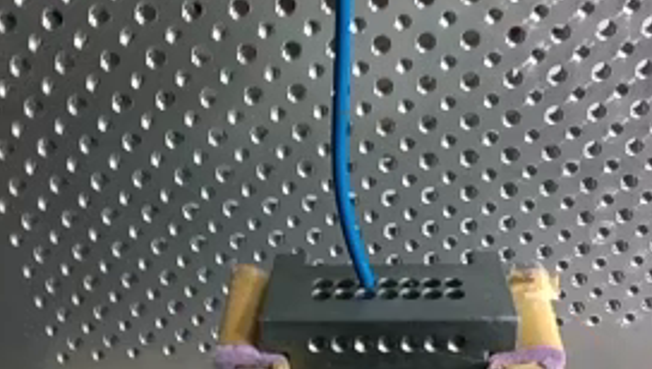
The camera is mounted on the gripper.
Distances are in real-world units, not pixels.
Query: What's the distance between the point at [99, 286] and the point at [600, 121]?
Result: It's about 271 mm.
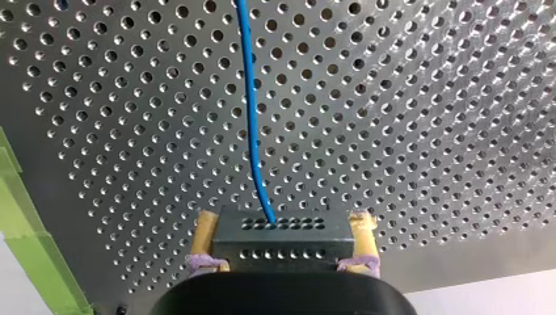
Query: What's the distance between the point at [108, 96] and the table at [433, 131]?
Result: It's about 266 mm.
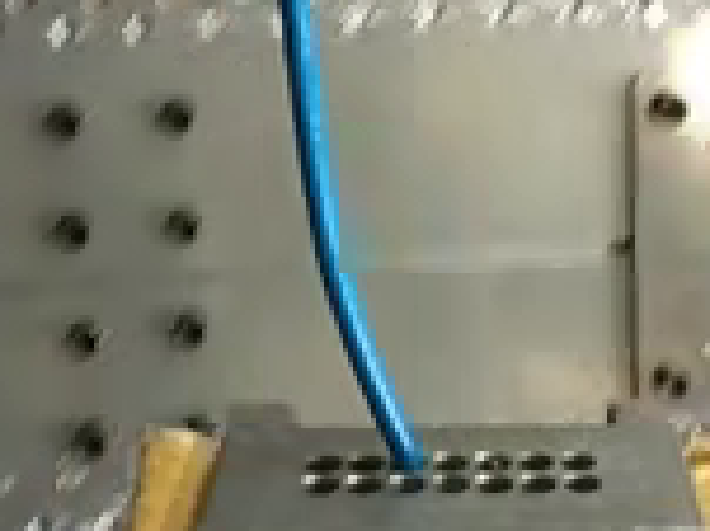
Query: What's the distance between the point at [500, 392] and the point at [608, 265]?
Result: It's about 50 mm.
